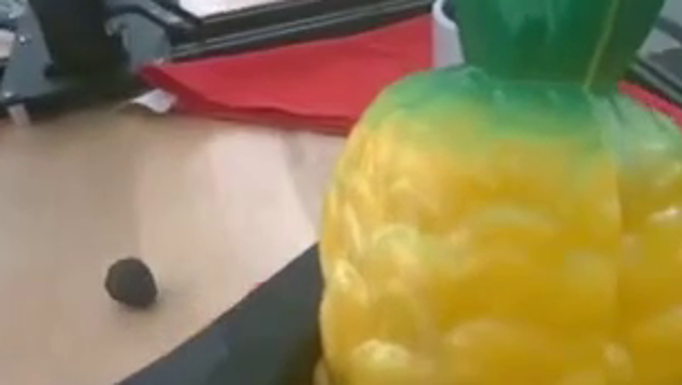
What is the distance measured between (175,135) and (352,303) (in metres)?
0.470

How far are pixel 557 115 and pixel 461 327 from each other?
23 mm

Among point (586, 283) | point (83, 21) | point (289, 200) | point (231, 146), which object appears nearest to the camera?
point (586, 283)

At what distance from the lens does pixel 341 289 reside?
0.076m

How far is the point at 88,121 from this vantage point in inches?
21.97

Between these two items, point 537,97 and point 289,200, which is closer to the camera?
point 537,97

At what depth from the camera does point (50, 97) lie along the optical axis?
0.559 m

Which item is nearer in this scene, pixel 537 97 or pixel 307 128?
pixel 537 97

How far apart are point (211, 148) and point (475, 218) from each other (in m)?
0.450

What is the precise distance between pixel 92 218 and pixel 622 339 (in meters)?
0.430

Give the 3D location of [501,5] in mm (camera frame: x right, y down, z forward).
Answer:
(18, -21, 78)

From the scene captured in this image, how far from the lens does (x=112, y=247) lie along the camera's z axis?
435 millimetres

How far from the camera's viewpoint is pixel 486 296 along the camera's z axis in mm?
67

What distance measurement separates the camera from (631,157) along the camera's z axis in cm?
6.9

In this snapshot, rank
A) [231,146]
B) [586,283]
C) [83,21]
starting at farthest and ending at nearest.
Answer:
1. [83,21]
2. [231,146]
3. [586,283]

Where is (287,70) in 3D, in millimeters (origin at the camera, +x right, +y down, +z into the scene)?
(-39, -93, 554)

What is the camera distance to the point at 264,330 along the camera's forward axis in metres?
0.075

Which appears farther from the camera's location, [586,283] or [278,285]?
[278,285]

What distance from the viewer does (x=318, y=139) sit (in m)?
0.495

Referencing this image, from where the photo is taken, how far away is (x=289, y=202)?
444 millimetres

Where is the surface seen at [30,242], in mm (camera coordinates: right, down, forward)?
(-180, 29, 448)

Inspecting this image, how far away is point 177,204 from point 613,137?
408mm
